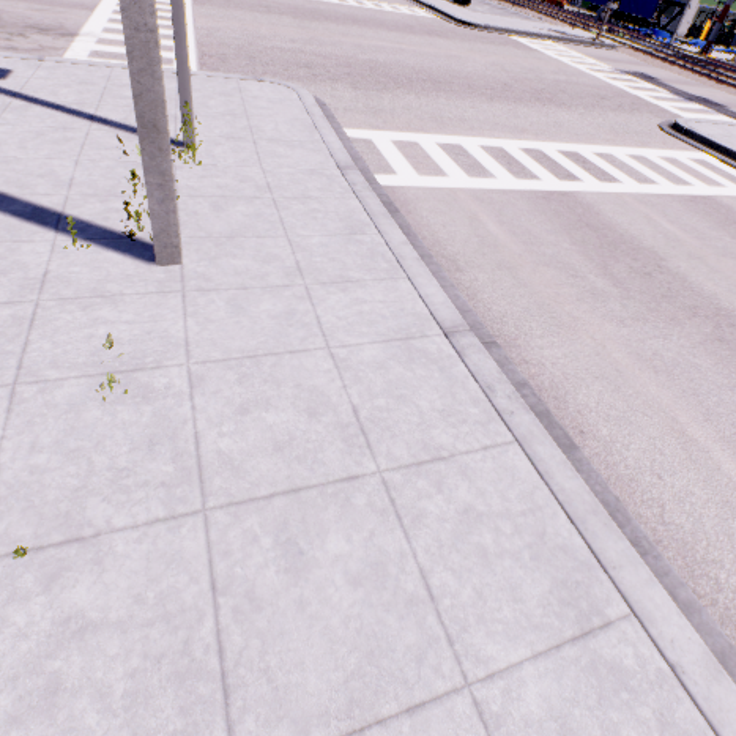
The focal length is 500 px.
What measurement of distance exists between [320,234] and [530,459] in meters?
3.89

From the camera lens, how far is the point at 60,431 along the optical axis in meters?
3.81

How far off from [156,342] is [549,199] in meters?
7.58

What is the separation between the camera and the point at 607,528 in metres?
3.76

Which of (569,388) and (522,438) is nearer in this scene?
(522,438)

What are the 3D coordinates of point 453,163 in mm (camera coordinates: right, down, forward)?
(1738, -4180, 9859)

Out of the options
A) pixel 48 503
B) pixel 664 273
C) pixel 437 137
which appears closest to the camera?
pixel 48 503

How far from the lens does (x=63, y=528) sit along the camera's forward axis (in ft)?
10.8

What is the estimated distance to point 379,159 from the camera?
9402mm

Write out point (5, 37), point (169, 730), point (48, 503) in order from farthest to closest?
point (5, 37), point (48, 503), point (169, 730)

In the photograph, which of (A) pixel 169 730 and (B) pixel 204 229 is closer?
(A) pixel 169 730

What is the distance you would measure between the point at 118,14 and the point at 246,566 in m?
18.8

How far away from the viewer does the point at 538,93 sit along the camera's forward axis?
15961 mm

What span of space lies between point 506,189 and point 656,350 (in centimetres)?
457

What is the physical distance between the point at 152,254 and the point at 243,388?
7.59ft

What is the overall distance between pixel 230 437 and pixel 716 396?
519 centimetres

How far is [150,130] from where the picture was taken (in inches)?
177

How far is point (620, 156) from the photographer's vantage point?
11.9 metres

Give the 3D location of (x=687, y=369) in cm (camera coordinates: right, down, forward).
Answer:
(379, 0, 581)

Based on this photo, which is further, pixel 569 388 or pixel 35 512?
pixel 569 388

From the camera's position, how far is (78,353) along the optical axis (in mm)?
4373

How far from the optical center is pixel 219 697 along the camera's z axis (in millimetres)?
2777

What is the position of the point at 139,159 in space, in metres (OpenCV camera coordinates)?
(-3.33, -3.07, 7.31)
